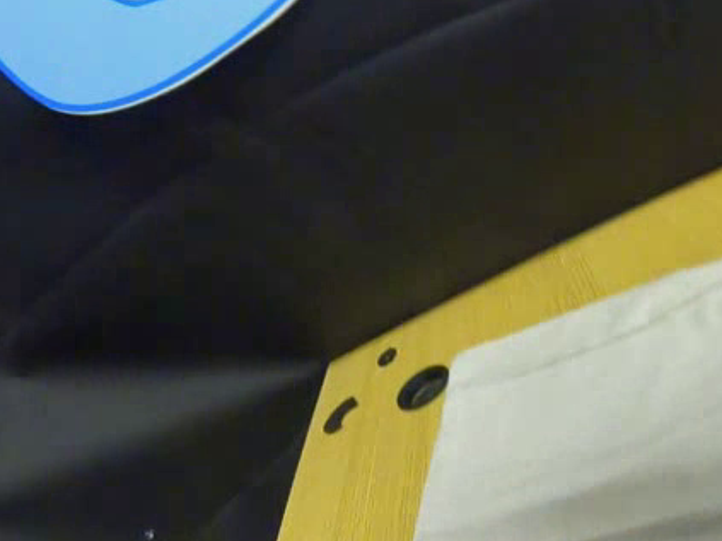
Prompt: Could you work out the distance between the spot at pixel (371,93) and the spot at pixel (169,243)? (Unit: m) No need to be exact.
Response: 0.22 metres.

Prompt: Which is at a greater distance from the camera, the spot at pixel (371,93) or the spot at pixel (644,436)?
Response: The spot at pixel (371,93).

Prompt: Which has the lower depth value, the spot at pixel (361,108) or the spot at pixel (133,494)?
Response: The spot at pixel (361,108).

